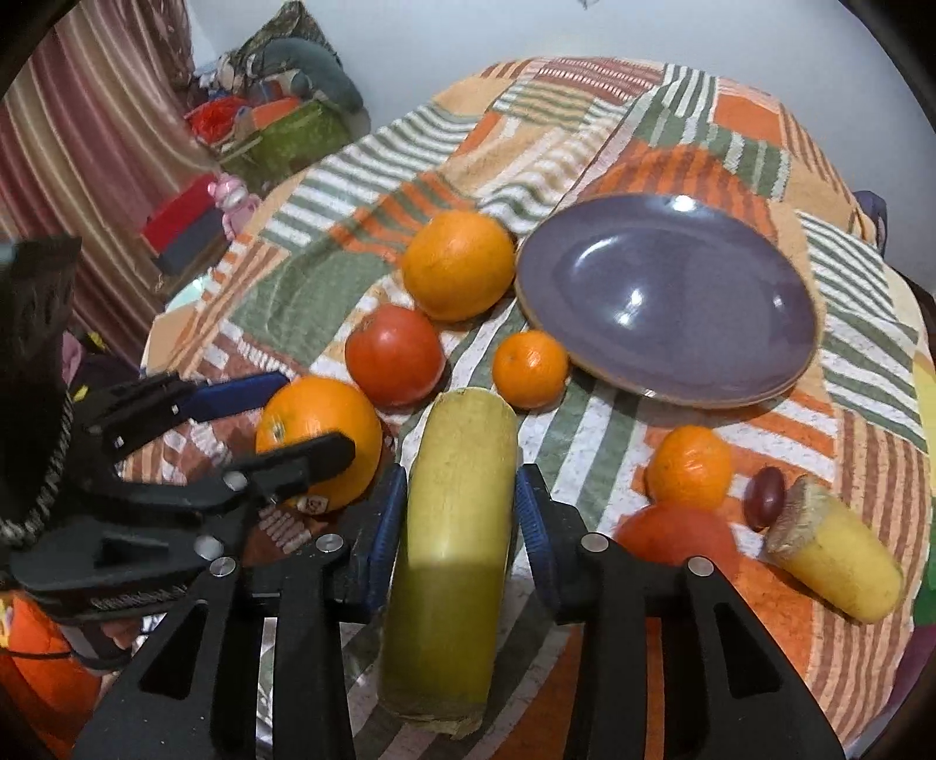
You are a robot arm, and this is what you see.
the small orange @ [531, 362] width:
33 mm.
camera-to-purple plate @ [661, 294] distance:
182 mm.
